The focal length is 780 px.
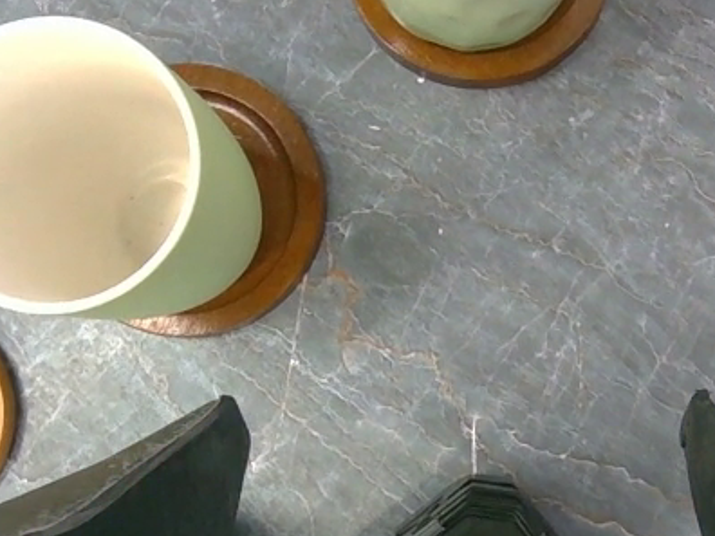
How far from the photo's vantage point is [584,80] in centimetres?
31.8

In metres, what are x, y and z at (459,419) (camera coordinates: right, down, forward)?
(0.042, 0.061, 0.311)

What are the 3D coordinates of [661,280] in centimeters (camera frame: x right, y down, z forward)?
(12.4, 0.5, 30.5)

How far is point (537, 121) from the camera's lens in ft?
1.048

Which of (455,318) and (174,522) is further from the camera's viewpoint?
(455,318)

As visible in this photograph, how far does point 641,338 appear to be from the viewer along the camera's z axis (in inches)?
11.94

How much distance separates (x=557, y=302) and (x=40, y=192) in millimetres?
191

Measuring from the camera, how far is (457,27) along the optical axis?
28.7 centimetres

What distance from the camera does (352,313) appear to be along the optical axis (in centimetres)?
32.2

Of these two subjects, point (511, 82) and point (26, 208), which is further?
point (511, 82)

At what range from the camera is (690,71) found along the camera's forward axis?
0.312 metres

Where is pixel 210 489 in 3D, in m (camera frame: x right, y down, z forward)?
(-0.024, 0.036, 0.130)

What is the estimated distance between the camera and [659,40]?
31.6 cm

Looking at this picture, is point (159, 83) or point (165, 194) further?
point (165, 194)

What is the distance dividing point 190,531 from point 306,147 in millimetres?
219

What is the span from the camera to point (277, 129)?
12.68 inches

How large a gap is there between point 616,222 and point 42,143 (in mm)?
210

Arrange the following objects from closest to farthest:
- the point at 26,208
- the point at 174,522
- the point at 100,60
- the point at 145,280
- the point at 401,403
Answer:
1. the point at 174,522
2. the point at 145,280
3. the point at 100,60
4. the point at 26,208
5. the point at 401,403

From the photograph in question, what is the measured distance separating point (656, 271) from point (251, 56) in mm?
189

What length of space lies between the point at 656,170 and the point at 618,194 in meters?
0.018

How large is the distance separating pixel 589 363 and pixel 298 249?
0.410ft

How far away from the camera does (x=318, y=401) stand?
0.320 m

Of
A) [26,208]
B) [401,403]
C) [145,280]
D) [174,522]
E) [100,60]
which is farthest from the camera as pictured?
[401,403]
